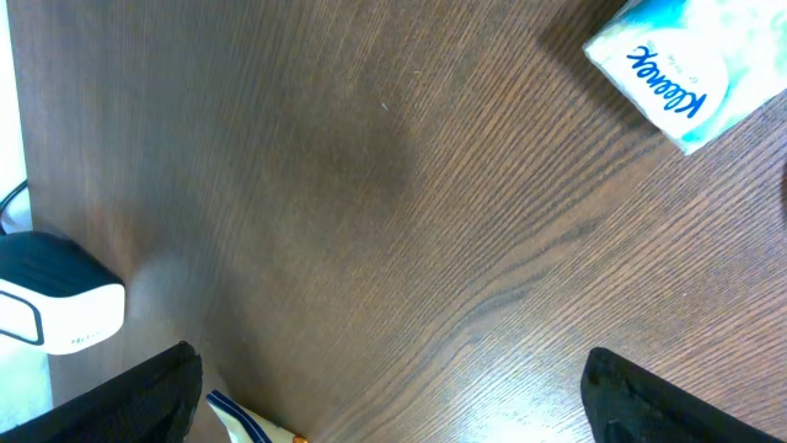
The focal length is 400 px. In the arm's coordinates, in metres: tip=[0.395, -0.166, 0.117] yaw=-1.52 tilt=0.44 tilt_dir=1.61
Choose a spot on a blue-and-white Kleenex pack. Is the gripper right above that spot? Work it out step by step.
Blue-and-white Kleenex pack: at (690, 54)
Going straight down, the gripper lands at: (497, 198)
Error right in the picture ≈ 0.058 m
Error up in the picture ≈ 0.067 m
Picture right, in the arm's axes = (cos(yaw), sin(yaw)) = (cos(-1.52), sin(-1.52)) = (0.051, -0.999)
Picture up, in the arm's axes = (-sin(yaw), cos(yaw)) = (0.999, 0.051)
Move = error right · picture right + error up · picture up = 0.058 · (0.051, -0.999) + 0.067 · (0.999, 0.051) = (0.070, -0.055) m
New position = tip + move = (0.395, -0.166) + (0.070, -0.055) = (0.465, -0.221) m
Length of the move = √(0.070² + (-0.055)²) = 0.089 m
Lined up (within 0.02 m)? 0.089 ≥ 0.02, so no
